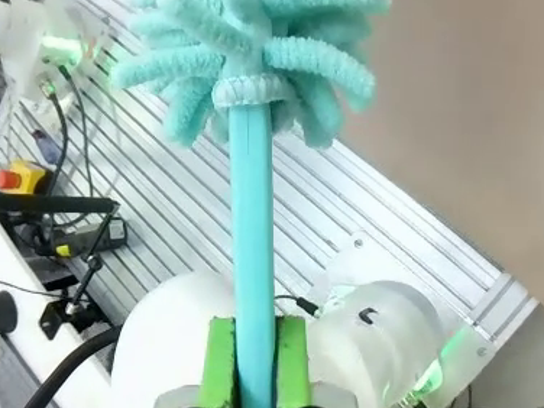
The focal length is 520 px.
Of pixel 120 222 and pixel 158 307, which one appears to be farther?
pixel 120 222

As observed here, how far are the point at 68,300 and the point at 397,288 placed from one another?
528 millimetres

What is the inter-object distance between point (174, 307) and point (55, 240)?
2.248ft

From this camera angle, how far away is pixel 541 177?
17.63 inches

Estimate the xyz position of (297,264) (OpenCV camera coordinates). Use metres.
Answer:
(0.035, 0.082, 0.712)

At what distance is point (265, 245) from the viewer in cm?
12.3

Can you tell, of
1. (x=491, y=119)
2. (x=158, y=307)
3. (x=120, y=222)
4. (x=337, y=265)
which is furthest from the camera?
(x=120, y=222)

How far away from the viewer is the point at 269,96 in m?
0.117

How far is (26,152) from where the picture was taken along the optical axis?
0.997m

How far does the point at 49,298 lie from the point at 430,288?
60.9cm

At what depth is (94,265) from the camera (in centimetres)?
77.7

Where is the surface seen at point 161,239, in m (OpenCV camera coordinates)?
(-0.177, 0.056, 0.826)

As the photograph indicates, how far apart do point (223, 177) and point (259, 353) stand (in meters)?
0.656

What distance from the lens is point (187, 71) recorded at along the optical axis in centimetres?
12.0

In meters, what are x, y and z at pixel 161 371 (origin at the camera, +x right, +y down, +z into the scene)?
(-0.067, 0.102, 0.306)

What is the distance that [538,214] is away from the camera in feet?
1.474

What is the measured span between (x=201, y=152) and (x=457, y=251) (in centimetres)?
40.3

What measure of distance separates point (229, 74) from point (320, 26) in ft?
0.081

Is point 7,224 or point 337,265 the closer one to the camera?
point 337,265

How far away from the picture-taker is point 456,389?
0.583 metres

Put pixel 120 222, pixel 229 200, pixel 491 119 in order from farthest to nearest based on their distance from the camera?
pixel 120 222
pixel 229 200
pixel 491 119

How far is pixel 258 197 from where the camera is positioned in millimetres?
121

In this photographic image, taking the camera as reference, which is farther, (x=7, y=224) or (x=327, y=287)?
(x=7, y=224)
